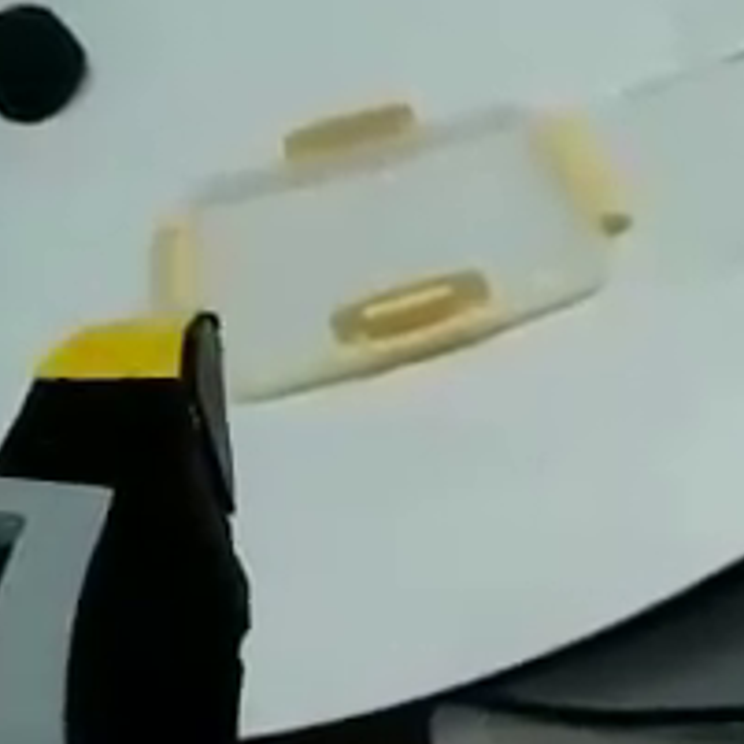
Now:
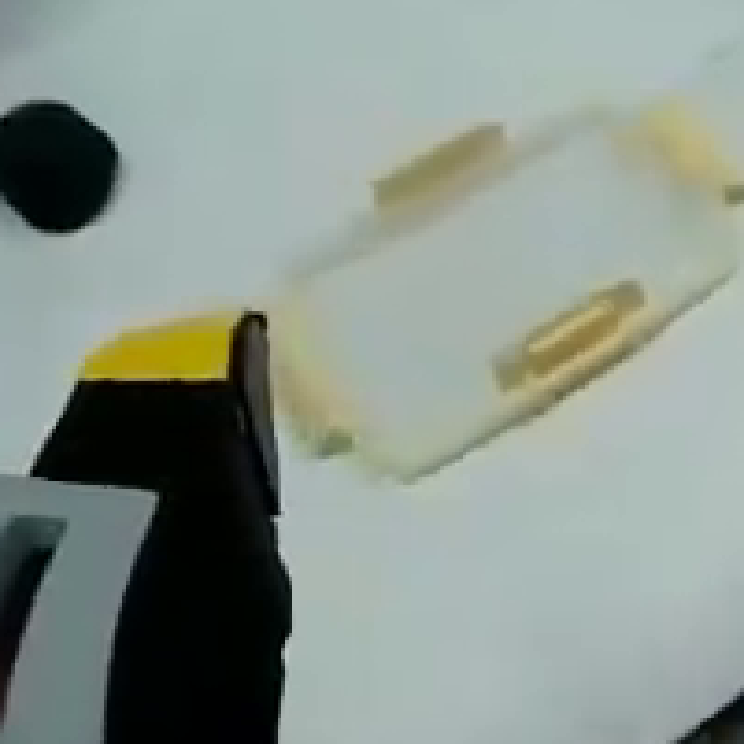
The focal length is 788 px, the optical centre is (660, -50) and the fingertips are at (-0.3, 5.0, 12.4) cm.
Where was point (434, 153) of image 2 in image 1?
[342, 120]
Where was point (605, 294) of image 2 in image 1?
[448, 278]
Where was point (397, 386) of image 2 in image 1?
[255, 318]
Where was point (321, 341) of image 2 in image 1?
[200, 264]
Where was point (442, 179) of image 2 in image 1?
[347, 145]
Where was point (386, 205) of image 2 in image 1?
[294, 157]
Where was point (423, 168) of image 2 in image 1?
[329, 131]
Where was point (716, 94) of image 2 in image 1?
[623, 127]
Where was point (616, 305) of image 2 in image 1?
[456, 291]
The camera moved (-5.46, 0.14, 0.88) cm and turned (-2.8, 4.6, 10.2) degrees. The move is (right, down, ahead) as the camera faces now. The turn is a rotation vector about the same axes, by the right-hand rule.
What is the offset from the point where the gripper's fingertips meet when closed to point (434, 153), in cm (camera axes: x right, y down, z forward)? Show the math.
In image 1: (342, 120)
Lens distortion: too large to triangulate
Depth by eye ≈ 29.9 cm
Right of the camera ≈ -9.0 cm
Down from the camera ≈ 8.1 cm
Offset = (right, down, depth) - fingertips = (-9.0, 8.1, 29.9) - (-0.3, 5.0, 12.4) = (-8.7, 3.1, 17.5) cm
Is that point where the fingertips would close? no
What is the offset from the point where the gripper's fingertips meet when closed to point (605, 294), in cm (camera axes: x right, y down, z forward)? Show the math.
In image 1: (448, 278)
Lens distortion: significant, but it mostly cancels in the depth
Without the rotation = (448, 278) rotated by (2.8, -4.6, -10.2) degrees = (443, 278)
Disparity in x = 443 - 605 = -162 px
Pixels from centre = 443 - 660 = -217 px
Depth = (focal length × move right - pixels from centre × move ahead) / disparity = (788 × (-5.46) - (-217) × 0.88) / (-162) = (-4302.48 - (-190.96)) / (-162) = -4111.52 / (-162) = 25.4 cm
Right of the camera ≈ -1.9 cm
Down from the camera ≈ 11.9 cm
Offset = (right, down, depth) - fingertips = (-1.9, 11.9, 25.4) - (-0.3, 5.0, 12.4) = (-1.6, 6.9, 13.0) cm
Is that point where the fingertips would close? no
